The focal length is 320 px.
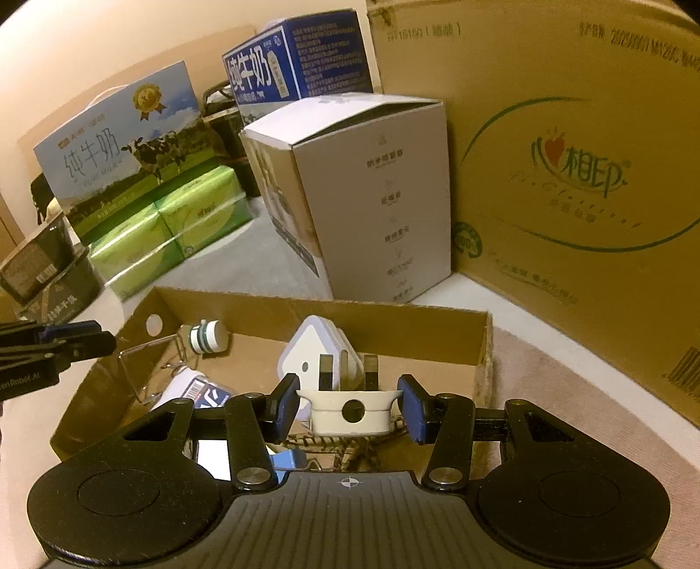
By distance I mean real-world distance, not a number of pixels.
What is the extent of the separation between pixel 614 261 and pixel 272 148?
25.0cm

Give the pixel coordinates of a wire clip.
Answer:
[145,363]

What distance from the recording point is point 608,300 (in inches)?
7.54

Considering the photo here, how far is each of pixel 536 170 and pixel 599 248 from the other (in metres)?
0.072

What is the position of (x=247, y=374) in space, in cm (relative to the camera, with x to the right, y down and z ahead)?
(-9.4, 6.6, 29.0)

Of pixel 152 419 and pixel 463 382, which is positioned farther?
pixel 463 382

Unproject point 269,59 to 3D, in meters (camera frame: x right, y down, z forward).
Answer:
(-0.088, -0.268, 0.279)

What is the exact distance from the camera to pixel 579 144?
0.150 m

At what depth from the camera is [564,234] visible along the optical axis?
20.1 cm

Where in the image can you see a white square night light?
[313, 346]

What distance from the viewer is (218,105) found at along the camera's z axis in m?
1.081

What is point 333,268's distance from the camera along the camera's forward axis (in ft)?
0.814

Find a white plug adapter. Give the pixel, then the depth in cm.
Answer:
(348,405), 12.4 cm

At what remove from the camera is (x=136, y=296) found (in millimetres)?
431

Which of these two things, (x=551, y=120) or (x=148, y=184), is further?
(x=148, y=184)

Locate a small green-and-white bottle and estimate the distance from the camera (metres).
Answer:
(208, 335), 0.294 metres

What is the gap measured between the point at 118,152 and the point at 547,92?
1.746 feet

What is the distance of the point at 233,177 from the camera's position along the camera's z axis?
45.7cm

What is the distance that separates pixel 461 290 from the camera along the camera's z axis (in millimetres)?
319

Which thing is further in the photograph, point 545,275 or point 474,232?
point 474,232

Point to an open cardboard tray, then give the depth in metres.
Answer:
(306, 307), 0.257 metres

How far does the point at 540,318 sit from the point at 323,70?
0.324 metres
